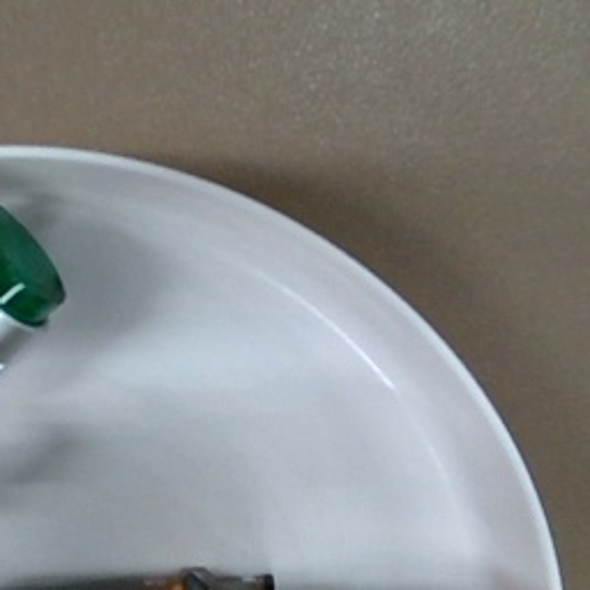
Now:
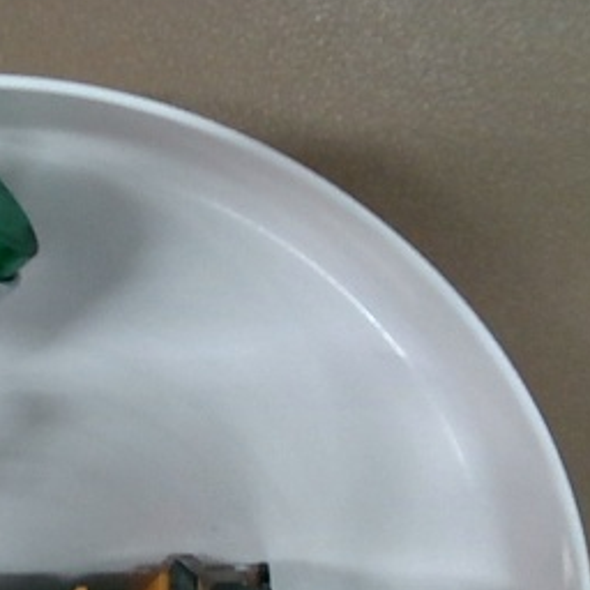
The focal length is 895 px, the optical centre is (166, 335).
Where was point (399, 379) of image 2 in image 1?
[389, 407]
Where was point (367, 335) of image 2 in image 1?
[359, 368]
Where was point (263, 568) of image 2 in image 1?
[268, 579]
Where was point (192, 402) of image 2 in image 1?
[203, 429]
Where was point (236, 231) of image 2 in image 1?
[241, 277]
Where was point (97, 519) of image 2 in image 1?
[118, 536]
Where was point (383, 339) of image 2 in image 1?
[374, 373]
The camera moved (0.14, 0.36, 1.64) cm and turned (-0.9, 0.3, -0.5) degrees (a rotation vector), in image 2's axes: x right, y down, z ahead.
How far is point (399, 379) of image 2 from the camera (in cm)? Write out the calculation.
Same point in image 1: (389, 407)
Lens distortion: small
With the camera's turn undone = (389, 407) rotated by (0.9, -0.3, 0.5) degrees = (383, 395)
Disparity in x = 383 - 399 = -16 px
Pixels from centre = 383 - 166 = 217 px
Depth = (focal length * move right - pixels from centre * move ahead) / disparity = (895 * 0.14 - 217 * 1.64) / (-16) = (125.3 - 355.88) / (-16) = -230.58 / (-16) = 14.4 cm
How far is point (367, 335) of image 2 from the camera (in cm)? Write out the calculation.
Same point in image 1: (359, 368)
Lens distortion: small
With the camera's turn undone = (359, 368) rotated by (0.9, -0.3, 0.5) degrees = (354, 356)
Disparity in y = 356 - 335 = 21 px
Pixels from centre = 356 - 335 = 21 px
Depth = (focal length * move down - pixels from centre * move ahead) / disparity = (895 * 0.36 - 21 * 1.64) / 21 = (322.2 - 34.44) / 21 = 287.76 / 21 = 13.7 cm
